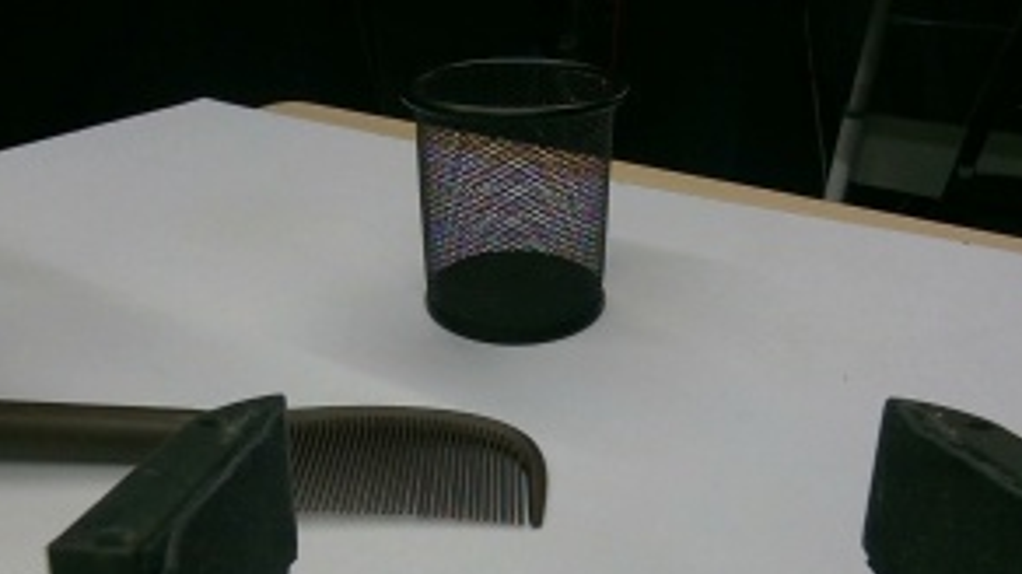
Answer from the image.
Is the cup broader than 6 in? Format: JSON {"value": false}
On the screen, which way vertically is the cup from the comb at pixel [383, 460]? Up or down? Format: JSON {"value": "up"}
